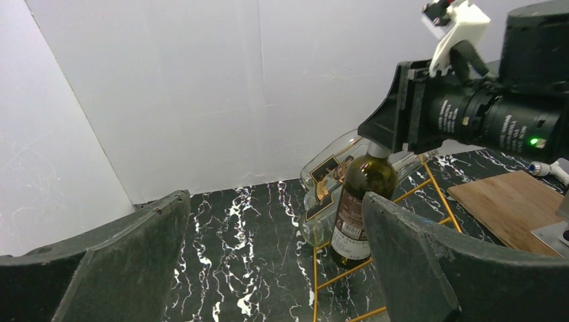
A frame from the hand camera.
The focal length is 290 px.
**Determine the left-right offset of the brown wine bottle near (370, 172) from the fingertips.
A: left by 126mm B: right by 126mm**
B

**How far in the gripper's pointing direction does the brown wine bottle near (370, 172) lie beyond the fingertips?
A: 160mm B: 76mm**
A

